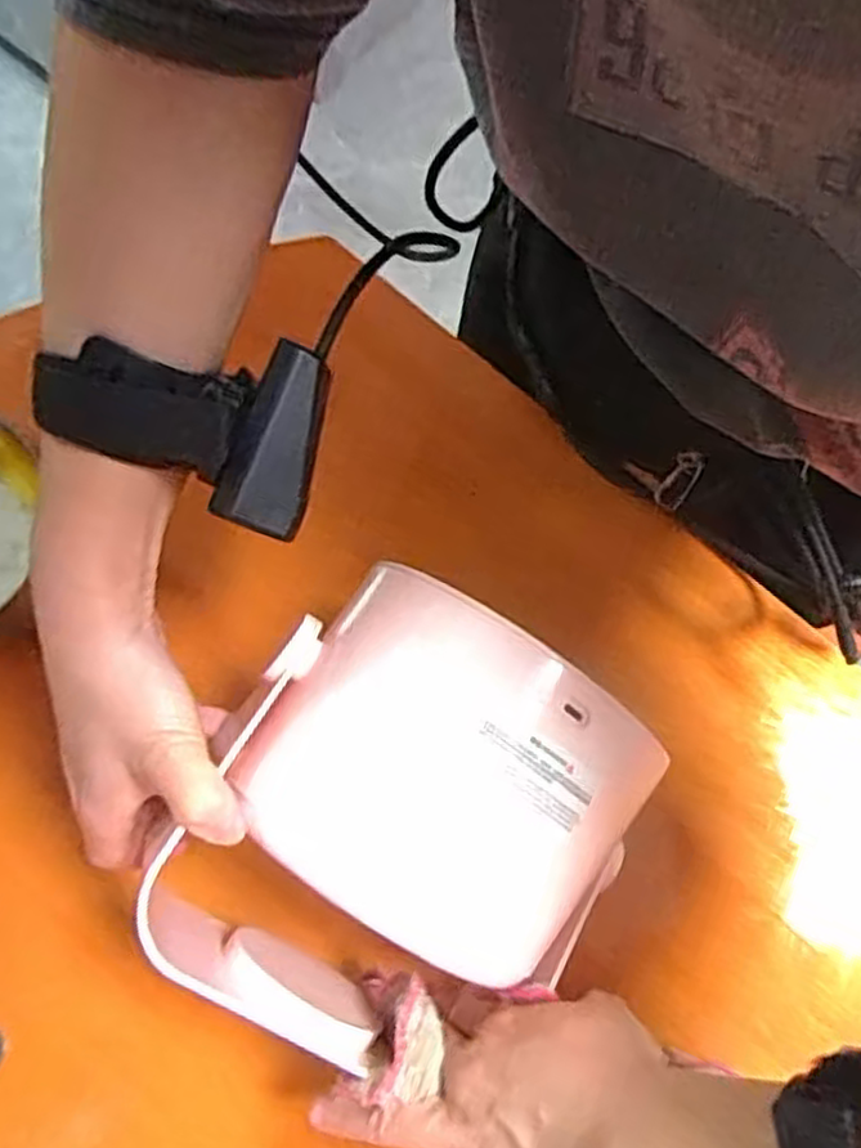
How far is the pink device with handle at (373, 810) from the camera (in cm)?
33.7
